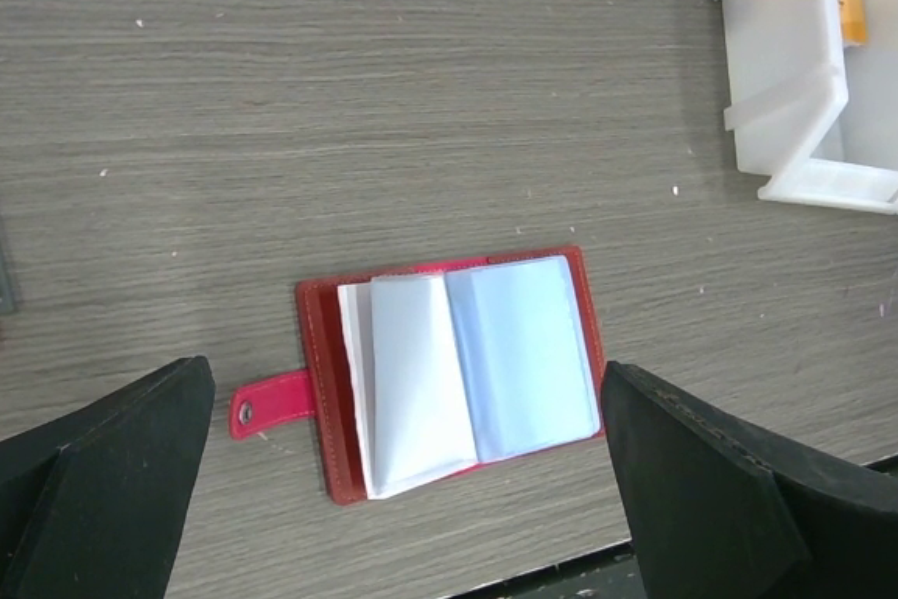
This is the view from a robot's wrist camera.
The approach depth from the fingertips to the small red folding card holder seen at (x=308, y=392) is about 8.1 cm.
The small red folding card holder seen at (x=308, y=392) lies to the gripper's left.
